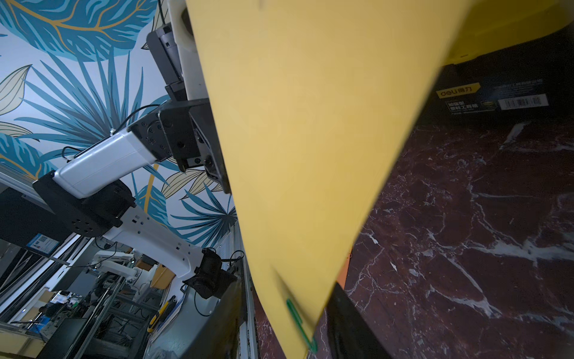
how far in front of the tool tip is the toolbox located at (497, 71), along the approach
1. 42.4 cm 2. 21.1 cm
2
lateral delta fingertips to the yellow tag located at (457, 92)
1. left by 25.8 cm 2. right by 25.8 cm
2
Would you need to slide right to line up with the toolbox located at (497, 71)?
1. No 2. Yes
2
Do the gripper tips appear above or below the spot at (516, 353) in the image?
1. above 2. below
1
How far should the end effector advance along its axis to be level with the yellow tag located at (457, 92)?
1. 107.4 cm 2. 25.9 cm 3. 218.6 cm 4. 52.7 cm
2
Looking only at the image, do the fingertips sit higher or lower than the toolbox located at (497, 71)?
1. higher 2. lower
2
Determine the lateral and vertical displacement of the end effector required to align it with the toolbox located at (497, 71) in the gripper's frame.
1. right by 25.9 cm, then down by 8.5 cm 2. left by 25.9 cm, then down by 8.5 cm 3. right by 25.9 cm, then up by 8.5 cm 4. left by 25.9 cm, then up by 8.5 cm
3
